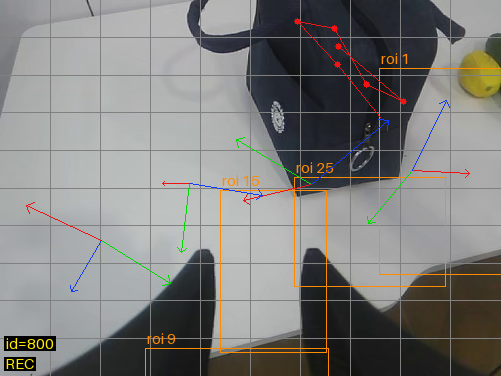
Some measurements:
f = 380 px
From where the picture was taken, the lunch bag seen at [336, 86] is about 31 cm away.
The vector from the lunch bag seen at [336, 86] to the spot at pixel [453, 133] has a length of 24 cm.
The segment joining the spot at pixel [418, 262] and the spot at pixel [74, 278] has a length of 33 cm.
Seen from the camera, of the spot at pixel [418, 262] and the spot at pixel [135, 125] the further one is the spot at pixel [135, 125].
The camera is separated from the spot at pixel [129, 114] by 51 cm.
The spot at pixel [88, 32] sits 63 cm from the camera.
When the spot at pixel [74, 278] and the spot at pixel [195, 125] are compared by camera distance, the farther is the spot at pixel [195, 125].
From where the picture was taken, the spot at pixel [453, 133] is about 47 cm away.
